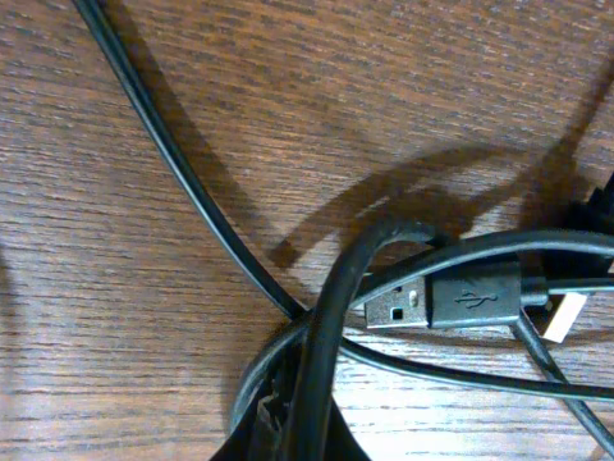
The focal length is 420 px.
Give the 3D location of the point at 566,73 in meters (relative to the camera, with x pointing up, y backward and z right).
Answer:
(0.031, -0.082, 0.051)

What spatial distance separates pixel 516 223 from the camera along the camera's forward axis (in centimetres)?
9.2

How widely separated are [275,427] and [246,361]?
33 mm

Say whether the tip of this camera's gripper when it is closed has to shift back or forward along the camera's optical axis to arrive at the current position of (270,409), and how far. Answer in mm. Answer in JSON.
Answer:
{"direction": "back", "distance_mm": 28}

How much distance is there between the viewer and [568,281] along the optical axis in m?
0.091

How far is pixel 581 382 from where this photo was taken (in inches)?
4.49

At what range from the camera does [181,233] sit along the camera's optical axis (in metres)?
0.081

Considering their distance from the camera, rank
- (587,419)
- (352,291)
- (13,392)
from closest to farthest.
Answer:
(352,291)
(13,392)
(587,419)

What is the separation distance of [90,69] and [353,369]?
0.083 metres

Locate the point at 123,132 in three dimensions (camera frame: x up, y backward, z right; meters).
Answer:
(0.017, -0.073, -0.032)

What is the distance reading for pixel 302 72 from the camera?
0.242 ft

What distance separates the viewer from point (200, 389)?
95mm

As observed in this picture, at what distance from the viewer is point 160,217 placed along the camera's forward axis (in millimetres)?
79

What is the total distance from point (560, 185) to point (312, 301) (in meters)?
0.060

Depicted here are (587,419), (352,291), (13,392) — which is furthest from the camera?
(587,419)

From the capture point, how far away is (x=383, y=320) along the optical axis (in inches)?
3.58

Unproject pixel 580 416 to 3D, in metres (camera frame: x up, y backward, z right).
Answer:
(-0.051, -0.113, 0.075)

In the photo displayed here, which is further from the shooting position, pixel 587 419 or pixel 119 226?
pixel 587 419

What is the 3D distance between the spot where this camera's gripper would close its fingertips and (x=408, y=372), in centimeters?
2.6

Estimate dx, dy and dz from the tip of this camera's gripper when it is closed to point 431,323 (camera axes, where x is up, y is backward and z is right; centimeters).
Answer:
(1.4, 0.6, 2.9)

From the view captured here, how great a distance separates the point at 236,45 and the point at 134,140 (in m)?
0.024

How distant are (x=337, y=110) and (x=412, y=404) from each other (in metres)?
0.076

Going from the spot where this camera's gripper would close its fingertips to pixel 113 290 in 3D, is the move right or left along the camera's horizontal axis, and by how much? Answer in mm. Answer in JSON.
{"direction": "left", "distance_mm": 37}

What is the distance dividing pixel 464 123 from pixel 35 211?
0.273ft

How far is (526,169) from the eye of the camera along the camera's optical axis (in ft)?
0.288

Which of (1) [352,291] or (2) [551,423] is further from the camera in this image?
(2) [551,423]
